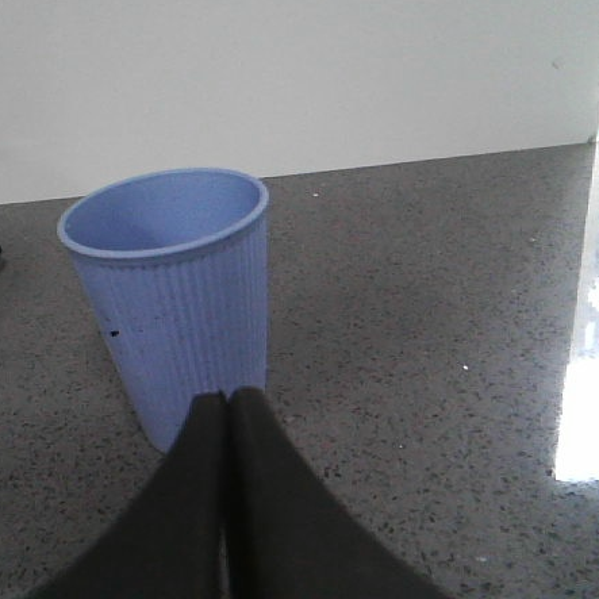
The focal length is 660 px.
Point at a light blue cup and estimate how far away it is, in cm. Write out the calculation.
Location: (198, 257)
Edges: (102, 333), (265, 262)
Size in the image = √((265 - 102)² + (333 - 262)²) = 178 px
Real size ≈ 6.9 cm
Distance from the camera = focal length · real size / size in the image = 660 · 6.9 / 178 = 25.6 cm
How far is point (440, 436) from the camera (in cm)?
27.6
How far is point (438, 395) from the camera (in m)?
0.298
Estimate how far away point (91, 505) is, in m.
0.269
